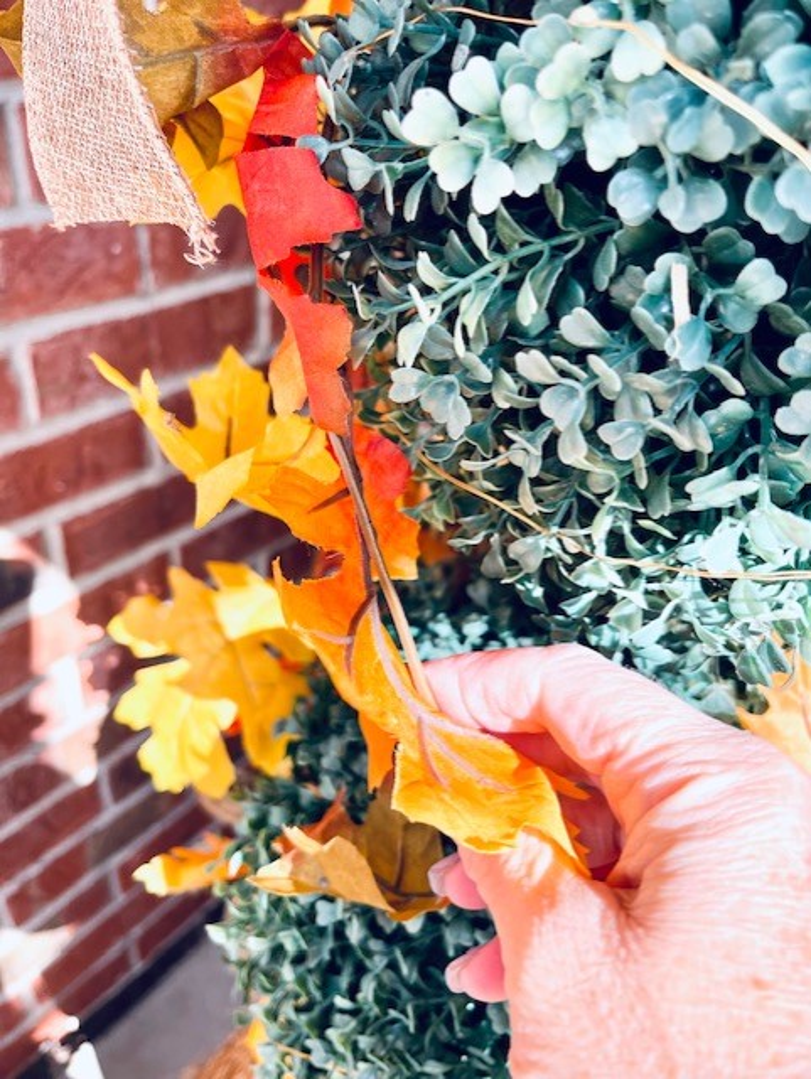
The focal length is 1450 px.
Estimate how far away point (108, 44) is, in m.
0.353
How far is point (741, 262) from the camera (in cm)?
33.3
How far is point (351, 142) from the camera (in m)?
0.357
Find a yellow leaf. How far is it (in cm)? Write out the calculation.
Location: (422, 735)
Edge pixels: (280, 577), (570, 864)
Apparent size = √((570 - 280)² + (864 - 577)²) = 408 px
Actual size ≈ 11.0 cm
Depth = focal length × actual size / apparent size = 1450 × 11.0 / 408 = 39.1 cm
